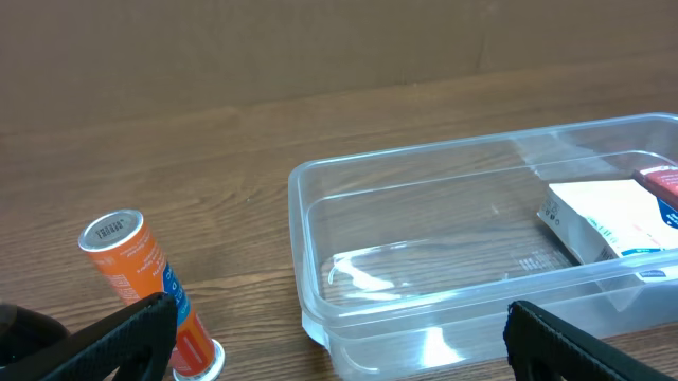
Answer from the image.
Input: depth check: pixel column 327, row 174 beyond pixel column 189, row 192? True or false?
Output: False.
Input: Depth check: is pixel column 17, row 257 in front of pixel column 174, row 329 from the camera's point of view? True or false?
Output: False.
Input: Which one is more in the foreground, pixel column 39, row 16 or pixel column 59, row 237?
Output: pixel column 59, row 237
